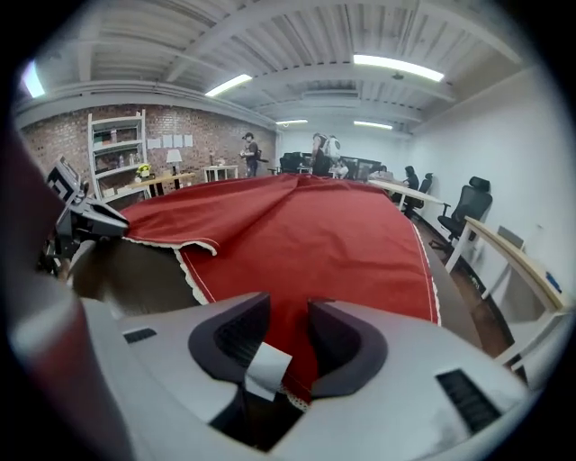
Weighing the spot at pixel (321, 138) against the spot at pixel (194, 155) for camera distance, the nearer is the spot at pixel (321, 138).
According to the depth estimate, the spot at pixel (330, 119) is 14.4 ft from the camera.
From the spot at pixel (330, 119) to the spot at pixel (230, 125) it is 12.3 ft.
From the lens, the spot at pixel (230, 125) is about 12.4 ft away.
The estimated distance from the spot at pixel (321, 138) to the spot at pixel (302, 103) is 7.0 ft.
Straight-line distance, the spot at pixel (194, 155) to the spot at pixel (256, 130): 9.8 ft.
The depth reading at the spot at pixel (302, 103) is 10.2 ft.
